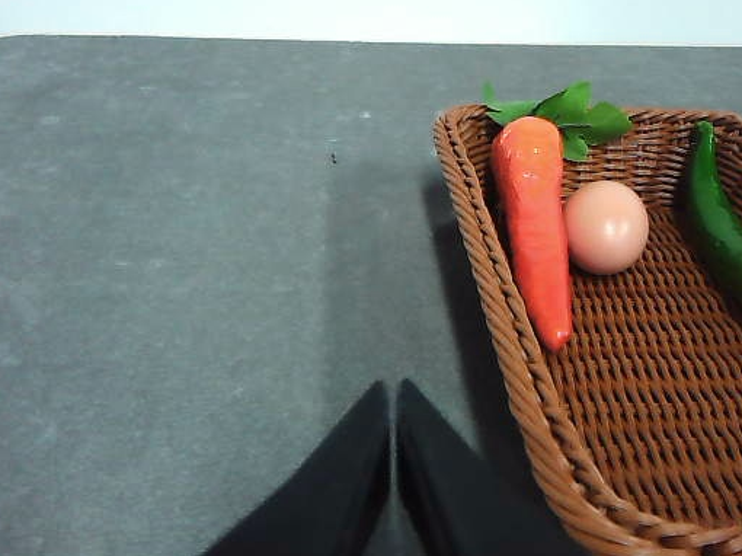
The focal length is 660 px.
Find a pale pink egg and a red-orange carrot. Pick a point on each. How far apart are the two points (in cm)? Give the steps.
Pale pink egg: at (604, 216), depth ≈ 33.0 cm
Red-orange carrot: at (525, 147), depth ≈ 35.0 cm
Difference across the image ≈ 5.1 cm
Depth difference = 35.0 - 33.0 = 2.0 cm
Distance = √(difference across the image² + depth difference²) = √(5.1² + 2.0²) = 5.5 cm
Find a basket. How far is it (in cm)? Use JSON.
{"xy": [684, 438], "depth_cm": 25.8}
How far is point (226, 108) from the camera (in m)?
0.542
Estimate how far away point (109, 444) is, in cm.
25.7
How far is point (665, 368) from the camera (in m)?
0.289
